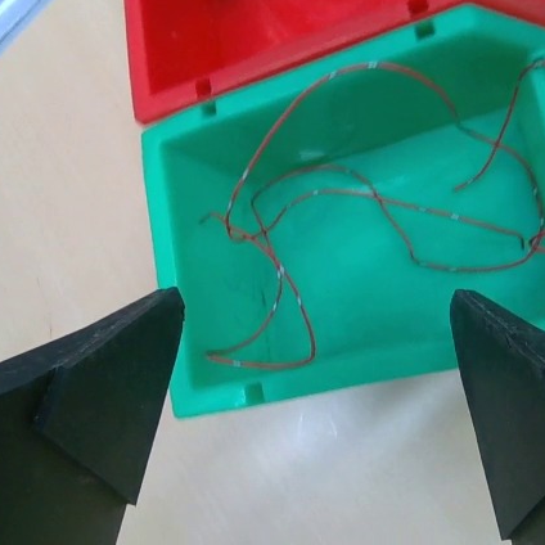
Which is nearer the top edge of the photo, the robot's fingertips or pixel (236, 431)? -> the robot's fingertips
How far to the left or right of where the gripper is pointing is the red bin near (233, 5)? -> left: 54 millimeters
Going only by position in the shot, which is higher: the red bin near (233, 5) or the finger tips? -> the red bin near (233, 5)
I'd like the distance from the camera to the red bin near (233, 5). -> 295 millimeters
